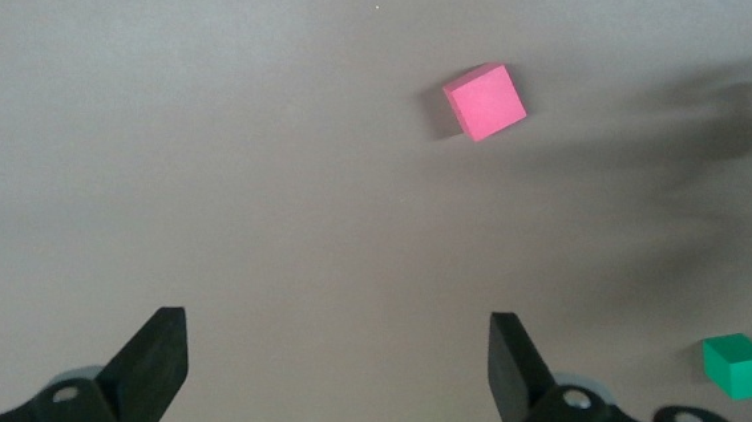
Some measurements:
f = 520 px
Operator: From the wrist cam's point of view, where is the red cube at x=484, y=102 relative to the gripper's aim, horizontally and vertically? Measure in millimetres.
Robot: 124 millimeters right, 75 millimeters up
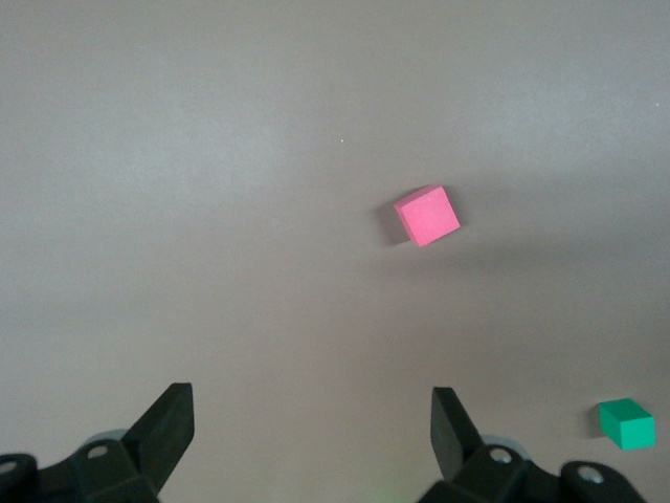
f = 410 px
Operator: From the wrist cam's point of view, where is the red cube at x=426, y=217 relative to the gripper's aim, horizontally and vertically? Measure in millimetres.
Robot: 123 millimeters right, 80 millimeters up
